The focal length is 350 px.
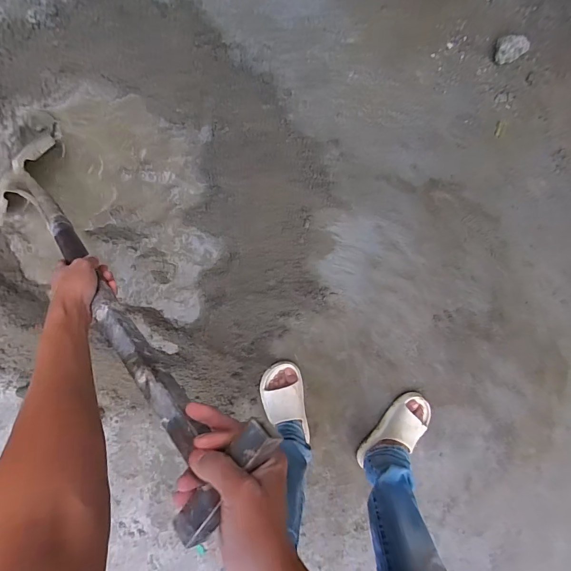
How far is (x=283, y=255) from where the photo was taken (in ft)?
2.975

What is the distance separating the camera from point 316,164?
0.886m

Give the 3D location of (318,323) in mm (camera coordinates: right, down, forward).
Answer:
(92, 108, 985)

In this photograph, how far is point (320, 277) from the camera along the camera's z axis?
95.5 centimetres

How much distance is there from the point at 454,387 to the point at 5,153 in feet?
4.251

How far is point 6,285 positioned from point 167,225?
393 millimetres

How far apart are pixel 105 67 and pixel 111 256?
417mm

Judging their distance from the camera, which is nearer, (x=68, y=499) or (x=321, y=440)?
(x=68, y=499)

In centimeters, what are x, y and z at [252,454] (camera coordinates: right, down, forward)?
(-2.6, 13.4, 27.6)

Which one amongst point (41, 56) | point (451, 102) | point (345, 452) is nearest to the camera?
point (41, 56)

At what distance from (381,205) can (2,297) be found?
936 millimetres

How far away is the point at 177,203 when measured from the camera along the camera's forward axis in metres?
0.832

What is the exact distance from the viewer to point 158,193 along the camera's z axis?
0.827 m

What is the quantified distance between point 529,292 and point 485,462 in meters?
0.514

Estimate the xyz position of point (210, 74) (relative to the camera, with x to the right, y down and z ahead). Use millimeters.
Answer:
(-175, -493, 813)

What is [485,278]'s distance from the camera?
0.957m

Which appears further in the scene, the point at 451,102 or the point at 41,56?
the point at 451,102

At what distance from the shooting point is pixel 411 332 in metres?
0.983

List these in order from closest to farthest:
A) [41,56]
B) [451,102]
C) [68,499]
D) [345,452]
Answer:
[68,499], [41,56], [451,102], [345,452]

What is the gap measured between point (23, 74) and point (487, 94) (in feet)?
3.626

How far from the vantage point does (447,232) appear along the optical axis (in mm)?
944

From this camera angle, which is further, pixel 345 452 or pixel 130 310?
pixel 345 452

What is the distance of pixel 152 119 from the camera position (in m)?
0.801
